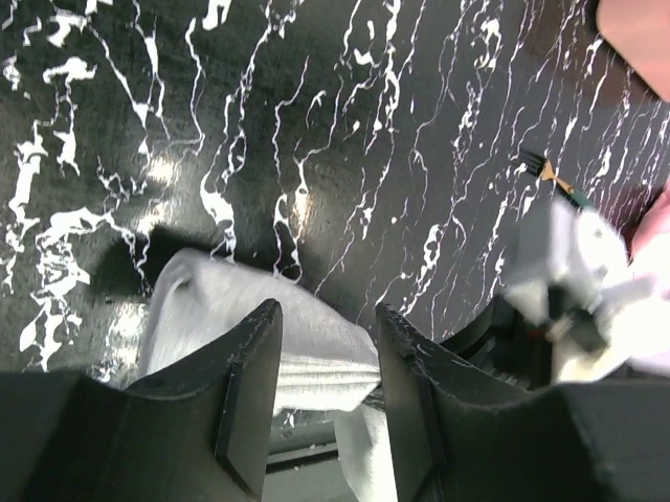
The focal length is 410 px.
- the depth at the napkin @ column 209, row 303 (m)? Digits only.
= 0.227
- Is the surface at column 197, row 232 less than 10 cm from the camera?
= no
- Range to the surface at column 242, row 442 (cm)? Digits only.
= 7.6
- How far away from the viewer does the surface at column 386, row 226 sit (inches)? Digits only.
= 14.0
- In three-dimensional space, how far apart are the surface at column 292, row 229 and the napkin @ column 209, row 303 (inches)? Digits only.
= 3.8
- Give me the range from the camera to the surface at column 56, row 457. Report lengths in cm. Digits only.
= 3.0
